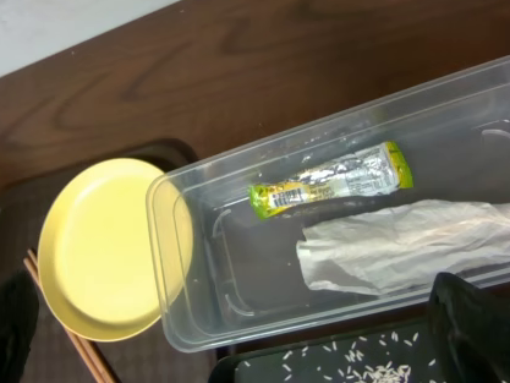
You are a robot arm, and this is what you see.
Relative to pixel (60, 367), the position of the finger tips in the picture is higher.
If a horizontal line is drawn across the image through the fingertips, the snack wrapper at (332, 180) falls above it.
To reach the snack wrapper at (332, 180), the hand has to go right.
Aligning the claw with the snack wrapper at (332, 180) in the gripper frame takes 87 mm to the right and 84 mm down.
